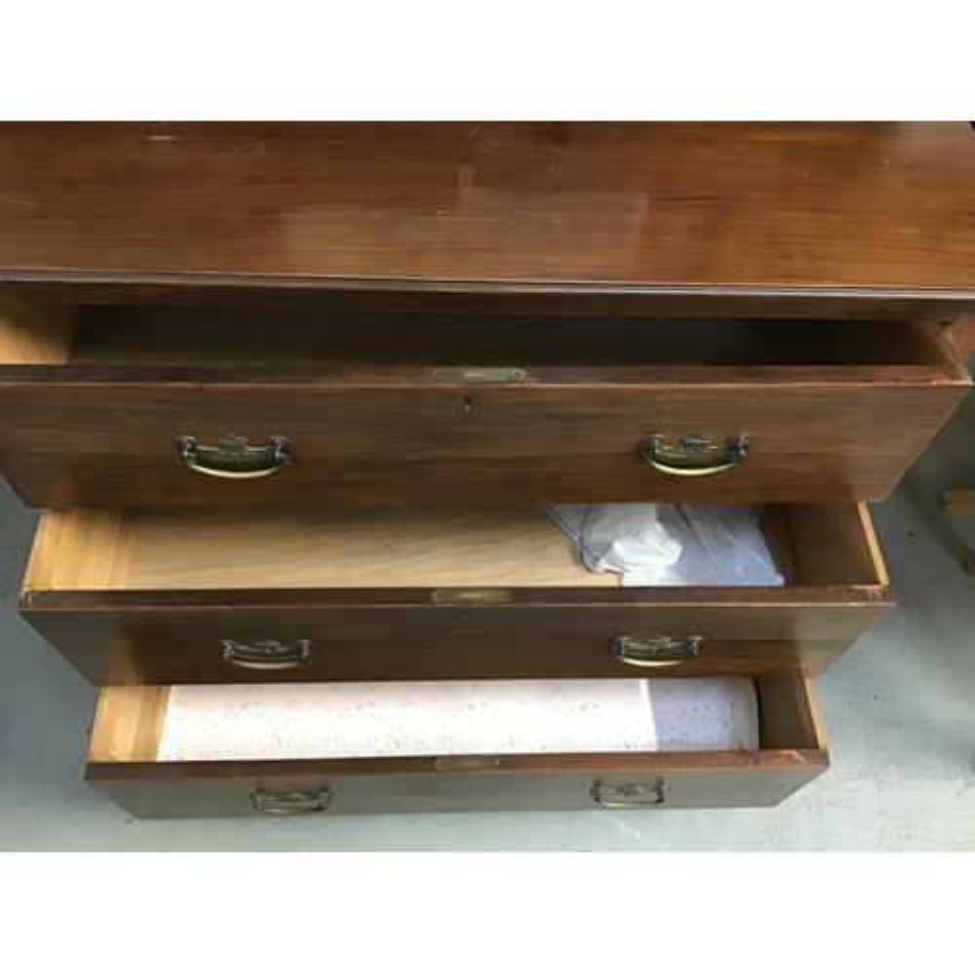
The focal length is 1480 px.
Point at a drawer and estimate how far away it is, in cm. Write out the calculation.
Position in the image: (426, 597)
Endpoints: (22, 597), (888, 603)
Apparent span = sqrt((888 - 22)^2 + (603 - 597)^2) = 866 px
True span: about 102.6 cm
Depth = focal length * true span / apparent span = 1480 * 102.6 / 866 = 175.3 cm
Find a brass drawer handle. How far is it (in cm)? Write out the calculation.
Position in the image: (234, 457)
Endpoints: (180, 455), (289, 459)
Apparent span = sqrt((289 - 180)^2 + (459 - 455)^2) = 109 px
True span: about 11.5 cm
Depth = focal length * true span / apparent span = 1480 * 11.5 / 109 = 156.1 cm
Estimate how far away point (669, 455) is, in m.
1.56
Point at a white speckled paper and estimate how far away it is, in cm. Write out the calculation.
Position in the image: (457, 716)
Endpoints: (164, 722), (755, 710)
Apparent span = sqrt((755 - 164)^2 + (722 - 710)^2) = 591 px
True span: about 78.7 cm
Depth = focal length * true span / apparent span = 1480 * 78.7 / 591 = 197.1 cm
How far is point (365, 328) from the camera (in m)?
1.76
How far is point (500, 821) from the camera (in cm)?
204.5
